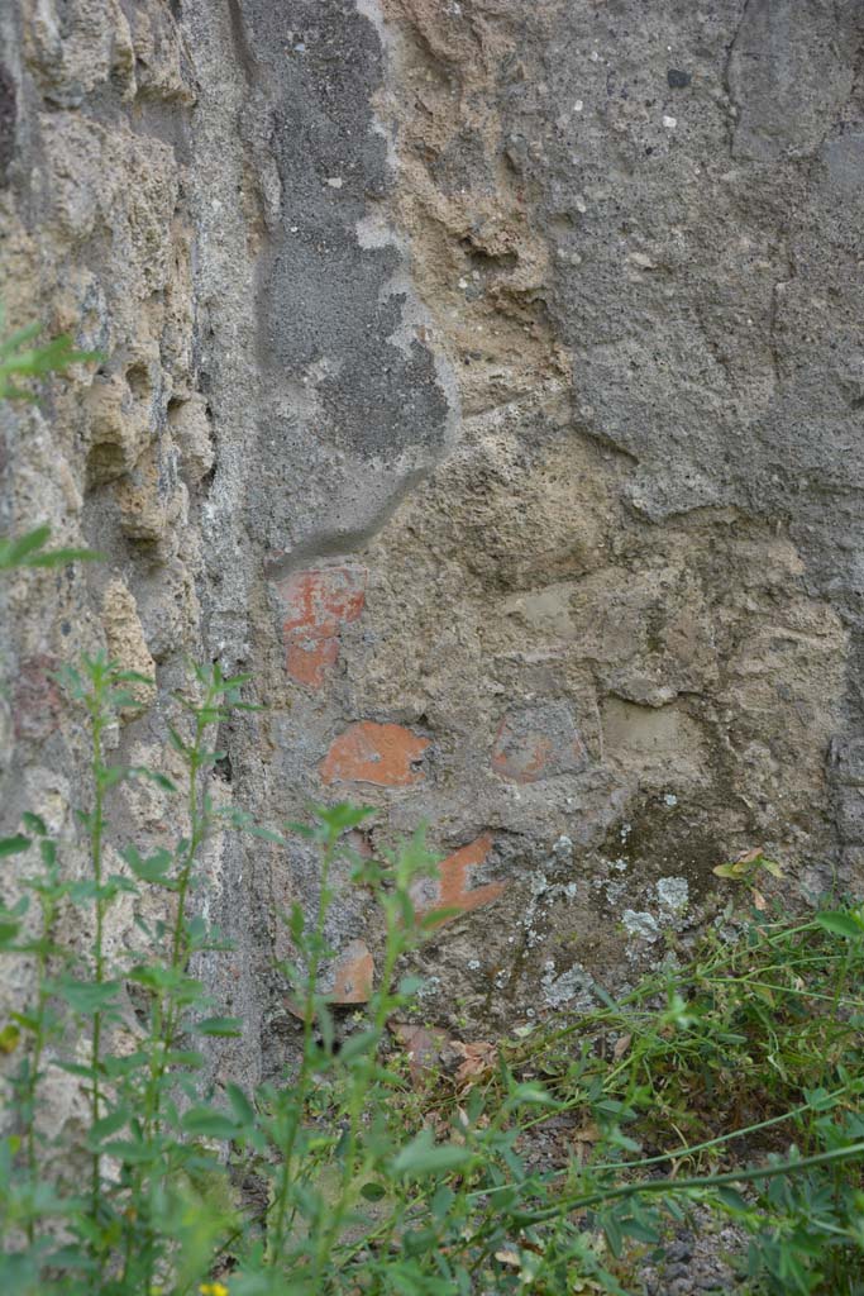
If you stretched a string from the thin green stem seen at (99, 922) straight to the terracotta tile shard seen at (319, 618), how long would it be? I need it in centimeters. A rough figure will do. 67 centimeters
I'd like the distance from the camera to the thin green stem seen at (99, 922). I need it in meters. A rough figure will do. 1.38 meters
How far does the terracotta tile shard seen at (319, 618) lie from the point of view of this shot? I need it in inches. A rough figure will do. 79 inches
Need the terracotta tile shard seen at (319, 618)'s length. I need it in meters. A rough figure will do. 0.13 meters
